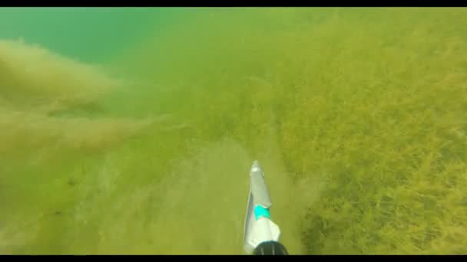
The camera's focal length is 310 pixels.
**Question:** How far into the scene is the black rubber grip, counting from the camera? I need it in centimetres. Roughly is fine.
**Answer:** Maybe 40 cm.

